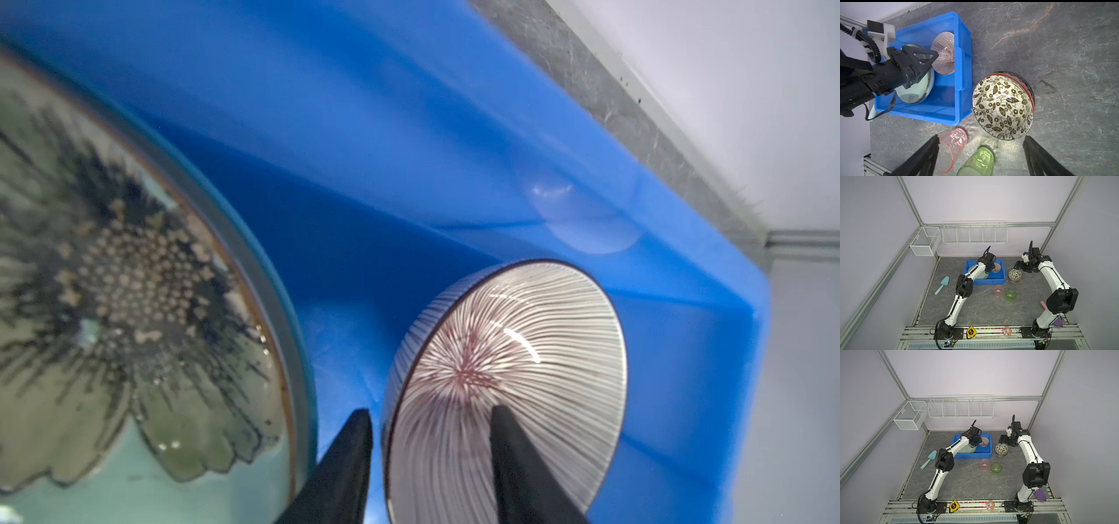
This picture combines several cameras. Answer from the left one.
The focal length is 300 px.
1. By how much, and which way, is the pale green flower plate at x=114, y=294 off to the side of the gripper (mm)? Number only. Positive means right.
-72
2. Left or right: where is the striped bowl at x=524, y=345 relative to the jaws?
right
3. What's the depth to the striped bowl at x=524, y=345 (mm)? Number only.
144
4. In the robot's wrist image, does the tool tip move up or down to aim at the pale green flower plate at x=114, y=294?
up
5. camera to the pale green flower plate at x=114, y=294 distance pls
Measure in mm. Number only.
69
